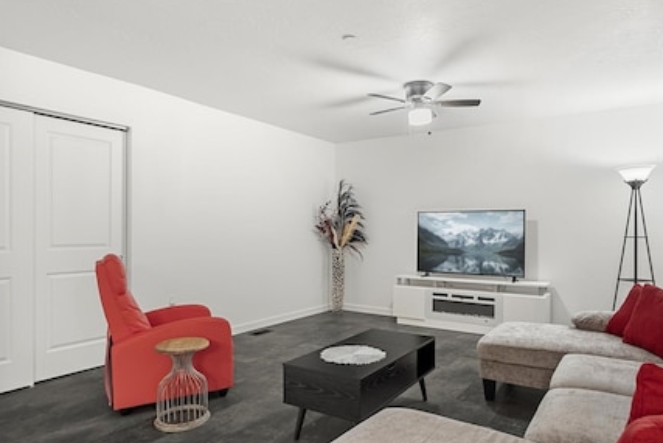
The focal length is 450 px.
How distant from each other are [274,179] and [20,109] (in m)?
2.81

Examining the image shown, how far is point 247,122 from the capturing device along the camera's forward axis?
18.3 feet

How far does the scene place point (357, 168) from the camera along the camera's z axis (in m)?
6.81

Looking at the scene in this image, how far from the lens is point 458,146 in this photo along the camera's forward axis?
596cm

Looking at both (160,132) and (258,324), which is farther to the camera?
(258,324)

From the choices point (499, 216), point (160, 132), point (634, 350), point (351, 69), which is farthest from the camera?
point (499, 216)

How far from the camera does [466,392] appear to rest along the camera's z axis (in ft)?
10.7

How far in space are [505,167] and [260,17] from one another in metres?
3.78

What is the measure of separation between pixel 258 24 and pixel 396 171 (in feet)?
12.3

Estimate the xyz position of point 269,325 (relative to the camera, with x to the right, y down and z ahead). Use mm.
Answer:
(-773, 1318, 5696)

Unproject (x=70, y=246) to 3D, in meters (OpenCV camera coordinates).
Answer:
(-2.20, 0.22, 3.94)

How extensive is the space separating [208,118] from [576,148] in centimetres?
421

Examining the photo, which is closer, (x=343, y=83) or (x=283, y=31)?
(x=283, y=31)

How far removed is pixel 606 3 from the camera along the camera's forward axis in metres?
2.67

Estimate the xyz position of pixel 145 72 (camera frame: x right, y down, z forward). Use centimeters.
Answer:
(-159, -127, 402)

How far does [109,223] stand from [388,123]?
336 centimetres

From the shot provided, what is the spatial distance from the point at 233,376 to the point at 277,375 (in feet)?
1.19

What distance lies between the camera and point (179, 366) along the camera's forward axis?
296cm

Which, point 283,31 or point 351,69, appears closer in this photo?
point 283,31

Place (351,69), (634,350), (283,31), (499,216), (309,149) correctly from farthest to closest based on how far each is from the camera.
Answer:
1. (309,149)
2. (499,216)
3. (351,69)
4. (283,31)
5. (634,350)

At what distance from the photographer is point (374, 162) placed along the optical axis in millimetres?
6652

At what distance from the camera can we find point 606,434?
163cm

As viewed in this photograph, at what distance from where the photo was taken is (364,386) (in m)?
2.42
